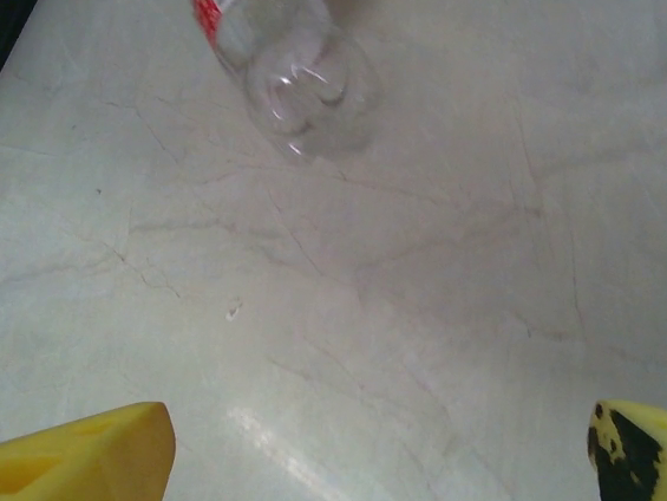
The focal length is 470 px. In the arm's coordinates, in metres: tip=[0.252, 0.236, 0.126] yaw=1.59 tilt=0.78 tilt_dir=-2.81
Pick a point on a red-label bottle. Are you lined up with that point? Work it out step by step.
Red-label bottle: pixel (278, 37)
Going straight down, the gripper lands at: (458, 402)
Error right in the picture ≈ -0.061 m
Error up in the picture ≈ 0.153 m
Picture right, in the arm's axes = (cos(yaw), sin(yaw)) = (cos(1.59), sin(1.59)) = (-0.019, 1.000)
Picture up, in the arm's axes = (-sin(yaw), cos(yaw)) = (-1.000, -0.019)
Move = error right × picture right + error up × picture up = -0.061 × (-0.019, 1.000) + 0.153 × (-1.000, -0.019) = (-0.152, -0.064) m
Goal = tip + move = (0.252, 0.236) + (-0.152, -0.064) = (0.100, 0.172) m
Length of the move = √((-0.152)² + (-0.064)²) = 0.165 m
Lined up (within 0.02 m)? 0.165 ≥ 0.02, so no
